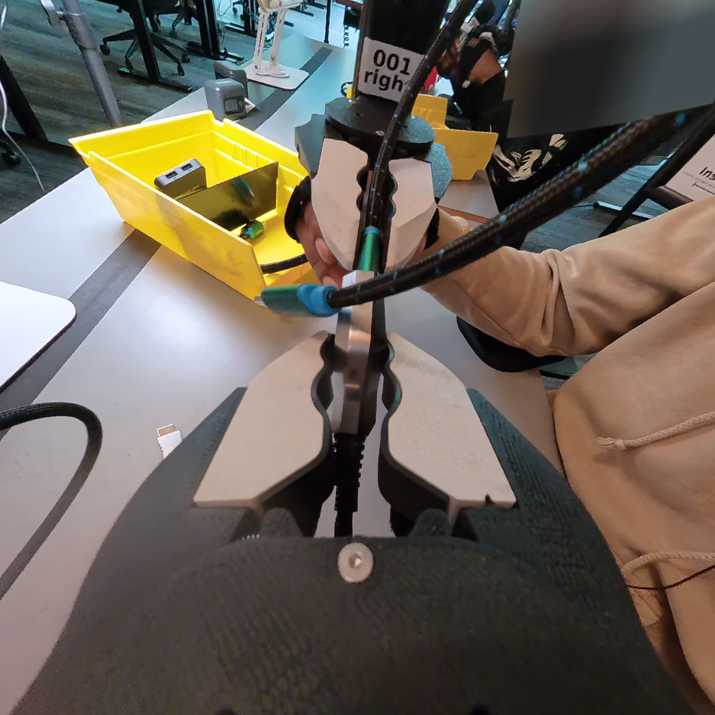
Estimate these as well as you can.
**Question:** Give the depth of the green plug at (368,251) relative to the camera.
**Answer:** ~135 millimetres

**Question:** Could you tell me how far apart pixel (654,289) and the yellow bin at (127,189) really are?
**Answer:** ~598 millimetres

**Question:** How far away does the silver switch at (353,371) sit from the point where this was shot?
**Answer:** ~107 millimetres

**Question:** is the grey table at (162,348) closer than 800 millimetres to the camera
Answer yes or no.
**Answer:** Yes

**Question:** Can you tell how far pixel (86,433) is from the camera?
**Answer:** ~275 millimetres

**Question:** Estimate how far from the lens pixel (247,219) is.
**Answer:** ~480 millimetres

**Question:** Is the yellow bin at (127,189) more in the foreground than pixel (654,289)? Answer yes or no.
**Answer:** No

